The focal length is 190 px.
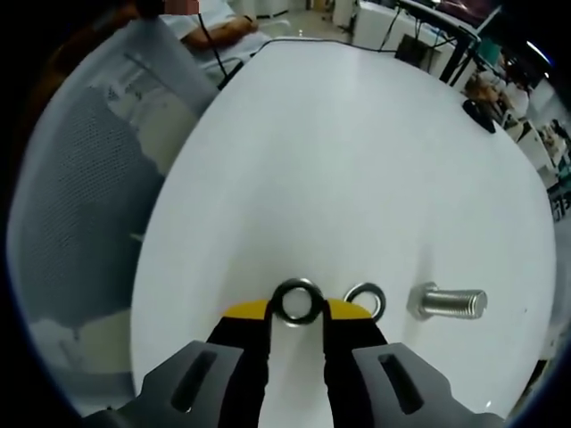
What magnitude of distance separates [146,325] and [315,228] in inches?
7.08

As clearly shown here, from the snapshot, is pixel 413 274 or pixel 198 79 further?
pixel 198 79

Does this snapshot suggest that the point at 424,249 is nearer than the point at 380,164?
Yes

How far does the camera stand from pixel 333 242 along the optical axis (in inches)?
5.45

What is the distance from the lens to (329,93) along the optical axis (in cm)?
19.2

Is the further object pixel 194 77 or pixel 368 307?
pixel 194 77

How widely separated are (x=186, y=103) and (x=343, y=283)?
0.269 m

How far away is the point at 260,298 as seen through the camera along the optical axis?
0.417ft

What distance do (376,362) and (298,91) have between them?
253 mm

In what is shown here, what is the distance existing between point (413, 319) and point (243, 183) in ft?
0.610

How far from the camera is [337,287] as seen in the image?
12.8 centimetres

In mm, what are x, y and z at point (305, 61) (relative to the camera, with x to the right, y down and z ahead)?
(23, -245, 221)

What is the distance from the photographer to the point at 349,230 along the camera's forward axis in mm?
141

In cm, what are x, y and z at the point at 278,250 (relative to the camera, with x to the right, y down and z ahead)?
(-0.9, 2.3, 13.7)

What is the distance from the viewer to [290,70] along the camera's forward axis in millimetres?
211

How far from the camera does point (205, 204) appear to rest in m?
0.149

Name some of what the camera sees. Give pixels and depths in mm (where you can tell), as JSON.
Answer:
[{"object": "upright bolt", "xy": [446, 303]}, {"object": "steel washer", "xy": [296, 301], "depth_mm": 126}]

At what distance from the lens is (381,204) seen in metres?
0.147
